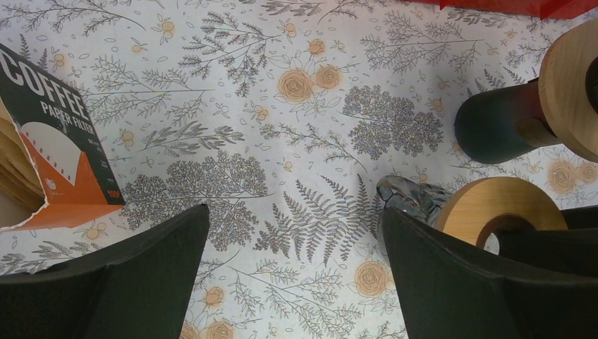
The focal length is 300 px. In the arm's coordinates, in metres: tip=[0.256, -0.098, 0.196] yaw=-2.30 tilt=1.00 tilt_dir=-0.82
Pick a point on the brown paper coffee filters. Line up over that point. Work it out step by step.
Brown paper coffee filters: at (10, 166)
Where the gripper would land: (273, 209)
Gap right in the image ≈ -0.201 m
Gap up in the image ≈ 0.031 m
Image right, in the arm's axes = (cos(yaw), sin(yaw)) = (cos(-2.30), sin(-2.30)) = (-0.666, -0.746)
Image up, in the arm's axes = (-sin(yaw), cos(yaw)) = (0.746, -0.666)
Move = gap right × image right + gap up × image up = -0.201 × (-0.666, -0.746) + 0.031 × (0.746, -0.666) = (0.157, 0.129) m
New position = tip + move = (0.256, -0.098) + (0.157, 0.129) = (0.413, 0.031) m
Length of the move = √(0.157² + 0.129²) = 0.203 m
Lined up before moving (within 0.02 m)? 0.203 ≥ 0.02, so no
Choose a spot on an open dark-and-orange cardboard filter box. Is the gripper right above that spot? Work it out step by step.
Open dark-and-orange cardboard filter box: at (67, 152)
Where the gripper would land: (273, 209)
Gap right in the image ≈ -0.172 m
Gap up in the image ≈ 0.045 m
Image right, in the arm's axes = (cos(yaw), sin(yaw)) = (cos(-2.30), sin(-2.30)) = (-0.666, -0.746)
Image up, in the arm's axes = (-sin(yaw), cos(yaw)) = (0.746, -0.666)
Move = gap right × image right + gap up × image up = -0.172 × (-0.666, -0.746) + 0.045 × (0.746, -0.666) = (0.148, 0.098) m
New position = tip + move = (0.256, -0.098) + (0.148, 0.098) = (0.404, 0.000) m
Length of the move = √(0.148² + 0.098²) = 0.178 m
Lined up (within 0.02 m)? 0.178 ≥ 0.02, so no
